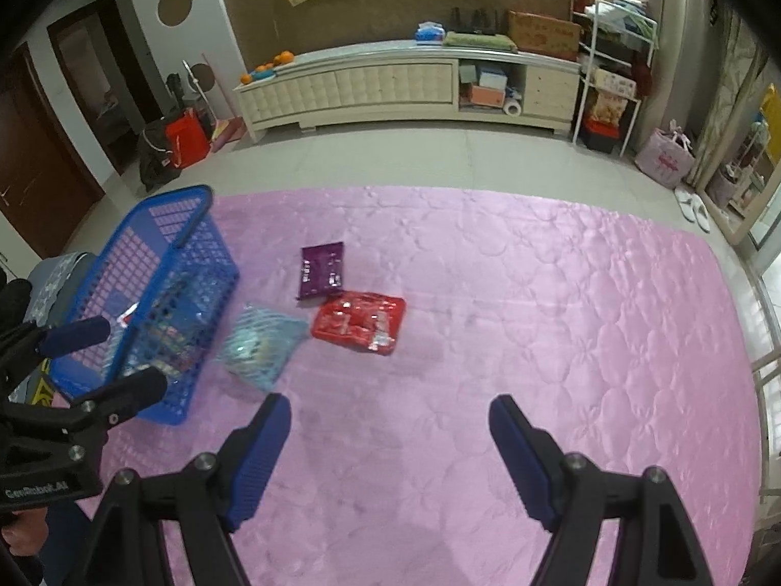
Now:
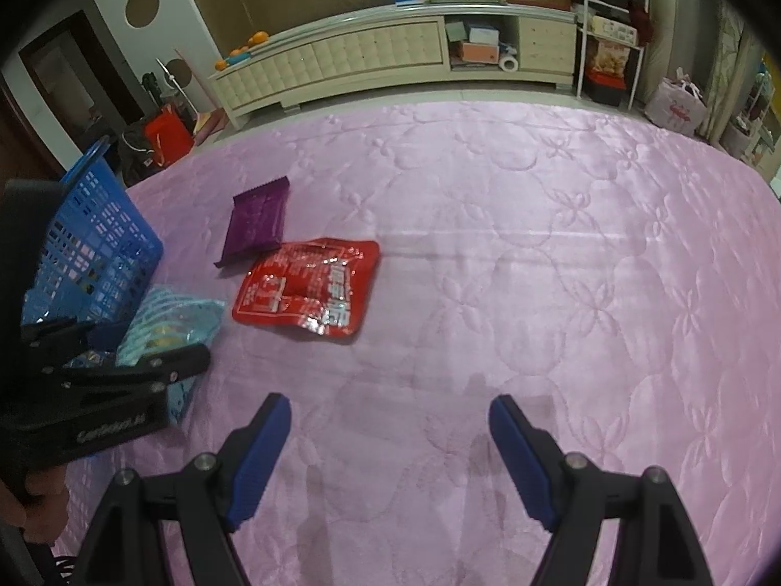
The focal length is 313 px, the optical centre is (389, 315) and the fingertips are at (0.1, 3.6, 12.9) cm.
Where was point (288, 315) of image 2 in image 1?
[351, 337]
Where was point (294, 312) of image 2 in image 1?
[356, 335]
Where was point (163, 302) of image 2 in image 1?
[268, 318]
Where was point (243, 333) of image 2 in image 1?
[319, 344]
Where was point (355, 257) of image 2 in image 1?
[391, 306]
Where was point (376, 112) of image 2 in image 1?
[402, 191]
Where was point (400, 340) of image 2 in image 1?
[417, 358]
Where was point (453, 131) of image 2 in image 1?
[455, 220]
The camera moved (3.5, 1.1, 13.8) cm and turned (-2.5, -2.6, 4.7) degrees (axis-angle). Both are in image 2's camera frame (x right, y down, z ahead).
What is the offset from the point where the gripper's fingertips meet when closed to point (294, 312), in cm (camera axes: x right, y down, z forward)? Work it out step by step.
Match in image 1: (356, 335)
Lens distortion: small
Corrected for the turn = (356, 335) rotated by (2.5, 2.6, -4.7) degrees = (372, 323)
Disparity in x = 372 − 294 = 78 px
Pixels from centre = 372 − 389 = -17 px
Depth = (focal length × move right − pixels from centre × move ahead) / disparity = (313 × 3.5 − (-17) × 13.8) / 78 = (1095.5 − (-234.6)) / 78 = 1330.1 / 78 = 17.1 cm
Right of the camera ≈ -5.4 cm
Down from the camera ≈ -0.2 cm
Offset = (right, down, depth) − fingertips = (-5.4, -0.2, 17.1) − (0.1, 3.6, 12.9) = (-5.5, -3.8, 4.2) cm
Between the fingers? no
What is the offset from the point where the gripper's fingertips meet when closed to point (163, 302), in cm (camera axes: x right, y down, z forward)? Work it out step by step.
Match in image 1: (268, 318)
Lens distortion: too large to triangulate
Estimated depth ≈ 16.1 cm
Right of the camera ≈ -14.4 cm
Down from the camera ≈ -0.8 cm
Offset = (right, down, depth) − fingertips = (-14.4, -0.8, 16.1) − (0.1, 3.6, 12.9) = (-14.5, -4.4, 3.2) cm
Between the fingers? no
